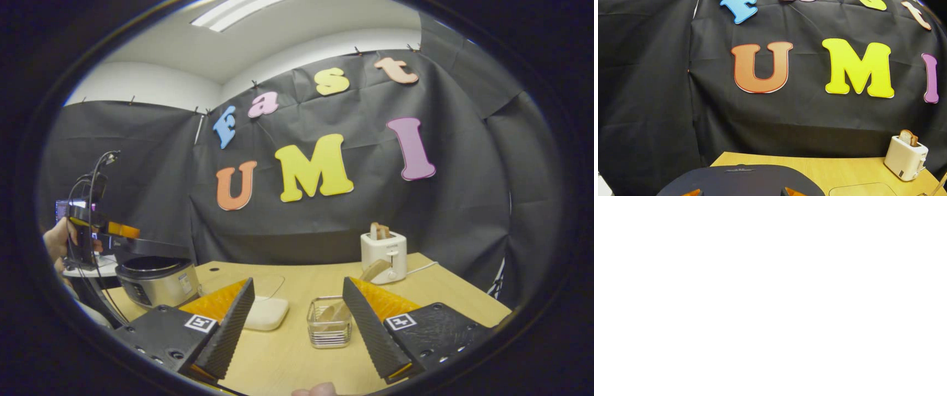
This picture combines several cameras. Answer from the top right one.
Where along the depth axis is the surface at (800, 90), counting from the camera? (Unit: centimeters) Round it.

67 cm

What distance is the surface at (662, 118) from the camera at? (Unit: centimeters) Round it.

67 cm

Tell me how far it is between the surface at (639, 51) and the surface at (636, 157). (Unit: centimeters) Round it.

62 cm

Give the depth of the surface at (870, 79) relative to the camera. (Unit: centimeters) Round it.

58 cm

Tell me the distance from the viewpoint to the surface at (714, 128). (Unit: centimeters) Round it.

78 cm

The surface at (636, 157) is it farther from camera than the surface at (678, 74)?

no

